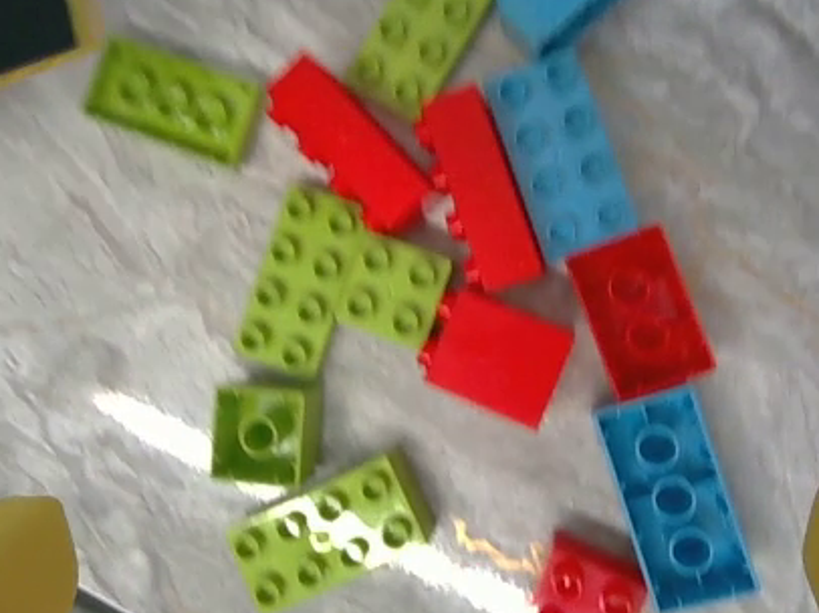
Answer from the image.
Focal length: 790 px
Prompt: Please say whether the lime brick at <299, 549> is narrow enough for gripper fingers that open to 7 cm.
(A) Yes (B) No
Response: A

Prompt: Is the light blue lego at <690, 545> over 7 cm wide?
(A) Yes (B) No
Response: B

Prompt: So in this shot, is the light blue lego at <690, 545> right or left of the lime brick at <299, 549>?
(A) left (B) right
Response: B

